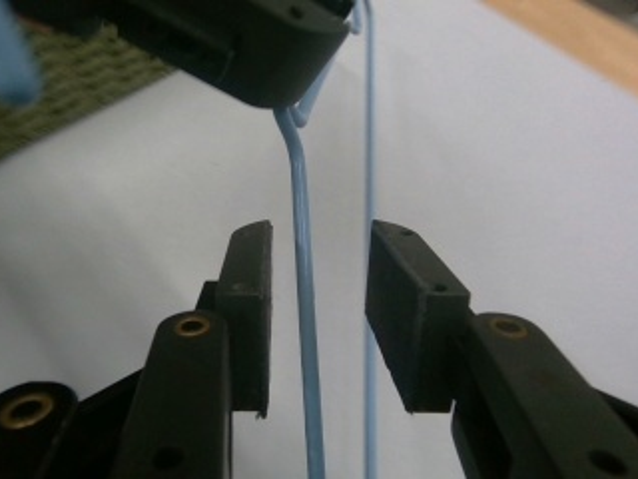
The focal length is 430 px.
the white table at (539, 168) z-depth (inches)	11.7
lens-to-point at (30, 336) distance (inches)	8.8
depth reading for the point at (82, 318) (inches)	9.1
